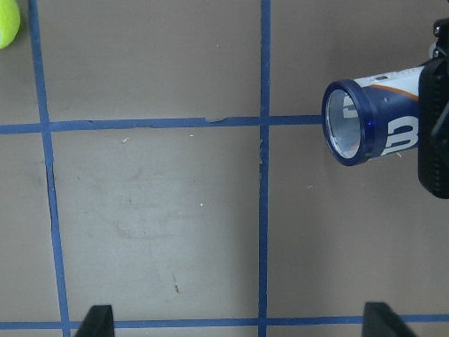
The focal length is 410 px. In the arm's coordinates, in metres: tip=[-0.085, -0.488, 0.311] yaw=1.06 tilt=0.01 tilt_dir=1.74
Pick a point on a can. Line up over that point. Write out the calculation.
Can: at (370, 112)
Where the gripper would land: (222, 190)
Offset right in the image ≈ 0.115 m
Offset up in the image ≈ 0.078 m
Image right, in the arm's axes = (cos(yaw), sin(yaw)) = (cos(1.06), sin(1.06)) = (0.489, 0.872)
Image up, in the arm's axes = (-sin(yaw), cos(yaw)) = (-0.872, 0.489)
Move = offset right × image right + offset up × image up = 0.115 × (0.489, 0.872) + 0.078 × (-0.872, 0.489) = (-0.012, 0.138) m
New position = tip + move = (-0.085, -0.488) + (-0.012, 0.138) = (-0.097, -0.350) m
Length of the move = √((-0.012)² + 0.138²) = 0.139 m
Lined up before moving (within 0.02 m)? 0.139 ≥ 0.02, so no
